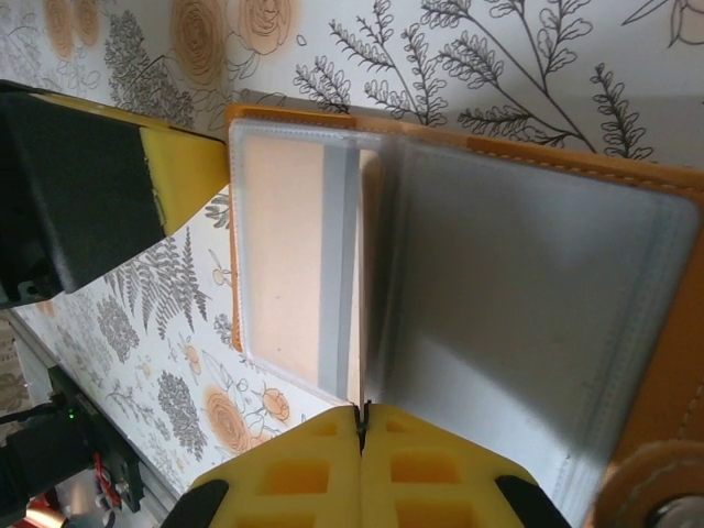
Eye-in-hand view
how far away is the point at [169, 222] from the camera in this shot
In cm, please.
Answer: Around 14.2 centimeters.
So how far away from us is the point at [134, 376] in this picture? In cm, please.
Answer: Around 32.1 centimeters.
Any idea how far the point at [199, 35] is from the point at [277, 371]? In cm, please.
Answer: Around 13.4 centimeters.
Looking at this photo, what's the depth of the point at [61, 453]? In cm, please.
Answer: Around 39.6 centimeters.
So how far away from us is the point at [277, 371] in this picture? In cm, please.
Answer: Around 16.5 centimeters.
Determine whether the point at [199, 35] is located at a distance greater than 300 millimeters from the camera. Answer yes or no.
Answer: No.
